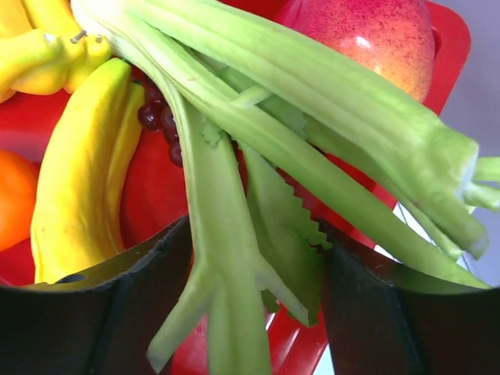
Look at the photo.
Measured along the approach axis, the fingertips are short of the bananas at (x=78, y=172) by 3.5 centimeters.
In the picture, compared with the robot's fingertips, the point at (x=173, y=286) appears lower.
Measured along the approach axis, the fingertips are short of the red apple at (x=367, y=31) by 1.8 centimeters.
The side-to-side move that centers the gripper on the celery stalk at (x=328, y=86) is 2.2 centimeters to the right.
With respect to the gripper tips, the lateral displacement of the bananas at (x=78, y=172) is 9.8 centimeters to the left.
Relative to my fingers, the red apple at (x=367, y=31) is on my right.
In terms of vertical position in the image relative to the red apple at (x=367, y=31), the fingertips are further down.
